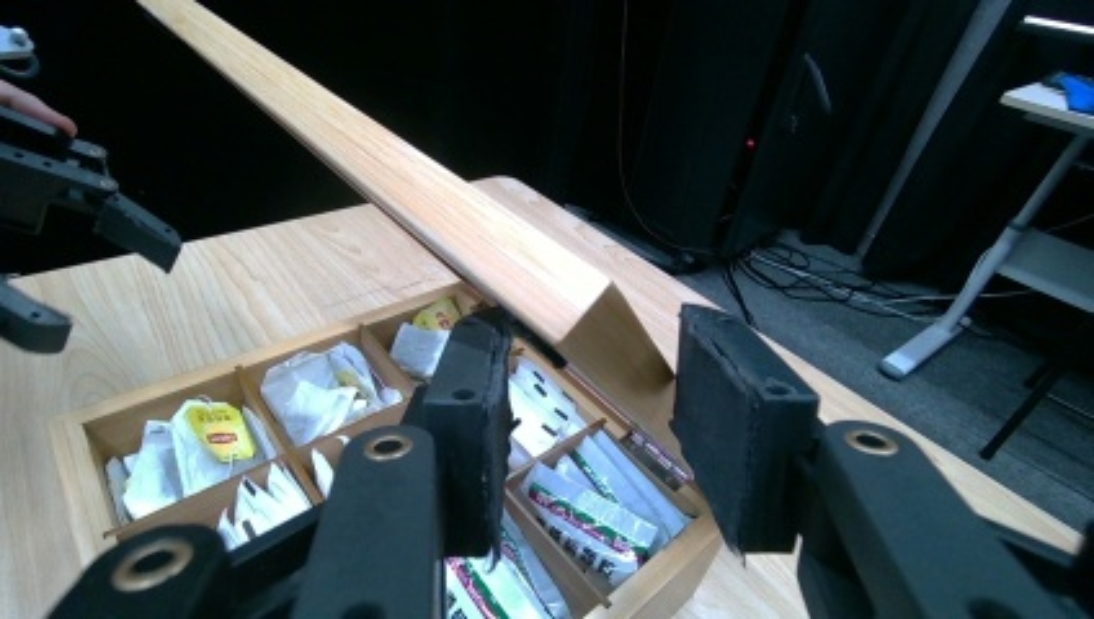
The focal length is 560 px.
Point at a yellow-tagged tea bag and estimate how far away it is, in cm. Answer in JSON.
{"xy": [215, 419], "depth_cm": 27.4}
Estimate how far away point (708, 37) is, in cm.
145.7
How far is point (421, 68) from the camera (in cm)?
131.3
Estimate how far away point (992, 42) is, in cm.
161.1
